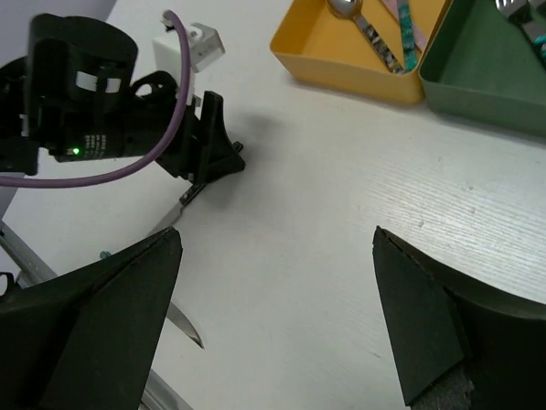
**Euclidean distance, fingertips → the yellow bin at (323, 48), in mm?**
373 mm

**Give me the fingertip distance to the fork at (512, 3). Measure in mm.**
370 mm

